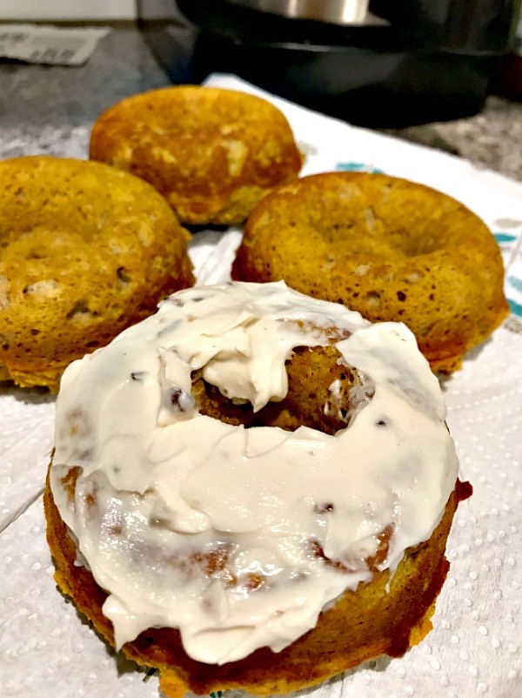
distance camera to point x=250, y=473 = 20.6 cm.
camera-to-frosted donut at x=253, y=491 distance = 20.4 cm.
the baked pumpkin donut at x=381, y=256 depth (from camera) = 28.6 cm.
